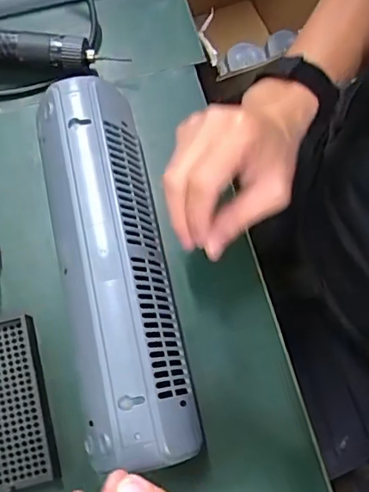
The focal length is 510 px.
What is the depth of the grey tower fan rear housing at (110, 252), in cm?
41.5
